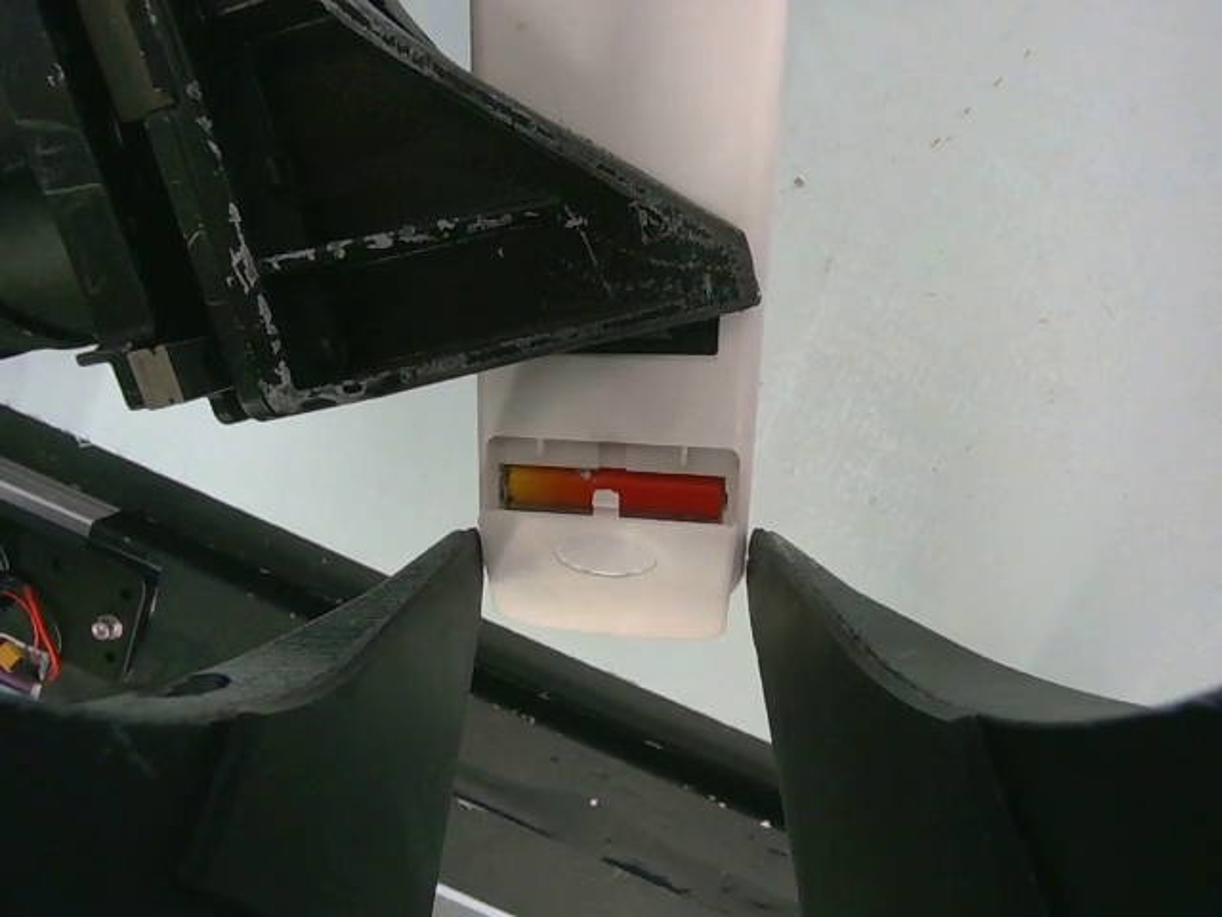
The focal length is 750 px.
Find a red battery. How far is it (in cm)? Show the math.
Location: (640, 493)
Edge pixels: (500, 484), (726, 500)
Span in pixels = √((726 − 500)² + (500 − 484)²) = 227 px
Actual span ≈ 4.4 cm
Distance = focal length × actual span / span in pixels = 750 × 4.4 / 227 = 14.5 cm
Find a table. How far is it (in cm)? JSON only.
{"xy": [955, 287], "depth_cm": 31.7}
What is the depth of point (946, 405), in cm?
33.0
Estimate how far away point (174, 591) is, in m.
0.391
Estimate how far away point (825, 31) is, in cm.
30.0
